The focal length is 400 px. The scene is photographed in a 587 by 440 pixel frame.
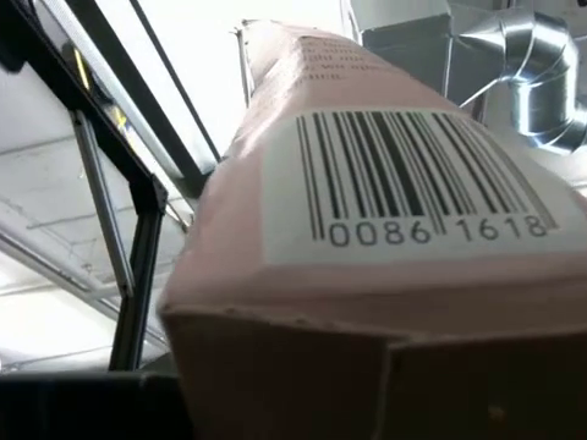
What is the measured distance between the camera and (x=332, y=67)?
0.335 ft

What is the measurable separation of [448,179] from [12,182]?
8.775 feet

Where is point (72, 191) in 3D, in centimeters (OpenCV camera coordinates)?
(-126.0, -16.4, 238.8)

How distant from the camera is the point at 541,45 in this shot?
49.48 inches

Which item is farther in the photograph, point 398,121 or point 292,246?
point 398,121

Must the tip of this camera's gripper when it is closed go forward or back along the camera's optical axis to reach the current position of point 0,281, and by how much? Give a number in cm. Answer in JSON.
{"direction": "forward", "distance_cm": 291.1}

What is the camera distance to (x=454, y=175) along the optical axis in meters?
0.066

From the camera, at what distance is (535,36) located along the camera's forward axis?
125.0cm

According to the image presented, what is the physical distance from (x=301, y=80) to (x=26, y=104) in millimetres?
2223

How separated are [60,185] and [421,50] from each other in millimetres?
2044

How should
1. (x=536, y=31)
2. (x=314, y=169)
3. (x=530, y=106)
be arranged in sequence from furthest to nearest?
(x=530, y=106)
(x=536, y=31)
(x=314, y=169)

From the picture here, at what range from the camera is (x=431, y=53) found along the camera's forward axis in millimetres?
1308

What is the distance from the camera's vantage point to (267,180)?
6.7cm

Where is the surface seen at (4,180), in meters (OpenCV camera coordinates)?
(-1.530, -0.211, 2.239)

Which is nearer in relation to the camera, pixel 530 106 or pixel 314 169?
pixel 314 169

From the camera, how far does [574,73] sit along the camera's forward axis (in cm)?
131.6

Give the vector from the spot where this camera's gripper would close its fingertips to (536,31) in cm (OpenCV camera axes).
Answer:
(78.4, -64.7, 113.9)

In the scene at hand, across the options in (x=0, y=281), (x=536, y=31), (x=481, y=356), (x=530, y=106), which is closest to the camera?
(x=481, y=356)

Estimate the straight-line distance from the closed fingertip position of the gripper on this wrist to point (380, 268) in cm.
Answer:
5.7

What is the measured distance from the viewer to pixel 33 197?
7.782 ft

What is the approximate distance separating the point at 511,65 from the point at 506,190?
5.058ft

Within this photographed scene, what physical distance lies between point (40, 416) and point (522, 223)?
64 millimetres

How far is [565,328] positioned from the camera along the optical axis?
0.149 ft

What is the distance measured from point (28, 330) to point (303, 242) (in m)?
4.294

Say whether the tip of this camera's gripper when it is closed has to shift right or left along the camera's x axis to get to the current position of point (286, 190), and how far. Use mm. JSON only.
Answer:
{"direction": "left", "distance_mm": 21}

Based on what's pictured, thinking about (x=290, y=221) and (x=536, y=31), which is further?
(x=536, y=31)

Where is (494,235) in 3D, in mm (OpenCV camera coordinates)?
(30, 2, 56)
